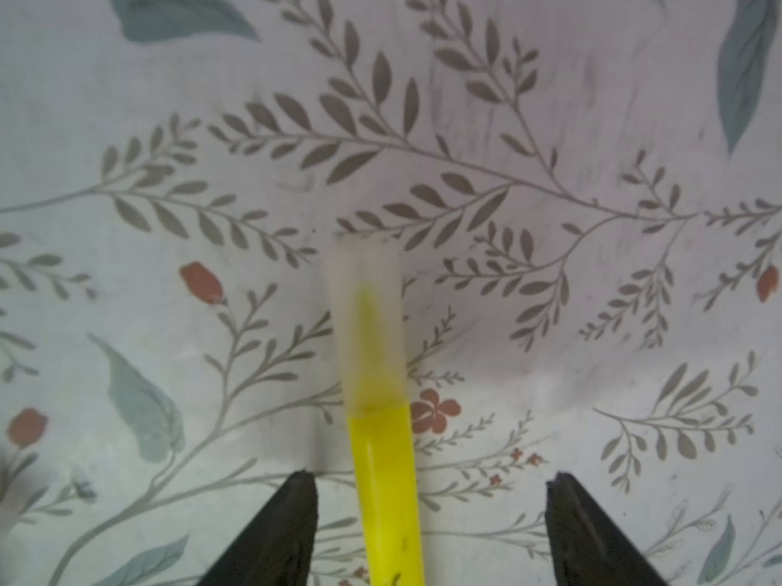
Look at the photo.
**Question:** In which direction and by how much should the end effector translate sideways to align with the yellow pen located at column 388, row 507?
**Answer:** About 1.1 centimeters to the left, I think.

